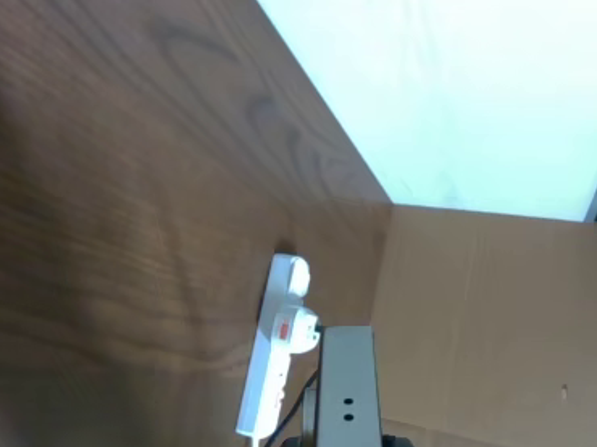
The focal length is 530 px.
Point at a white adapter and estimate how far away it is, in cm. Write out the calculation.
Position in the image: (288, 321)
Endpoints: (265, 436), (303, 260)
Apparent size = √((303 − 265)² + (436 − 260)²) = 180 px
Physical size ≈ 20.6 cm
Distance from the camera = focal length × physical size ÷ apparent size = 530 × 20.6 ÷ 180 = 60.7 cm
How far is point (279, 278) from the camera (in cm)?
59.5
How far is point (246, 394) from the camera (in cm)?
57.9
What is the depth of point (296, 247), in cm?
66.3
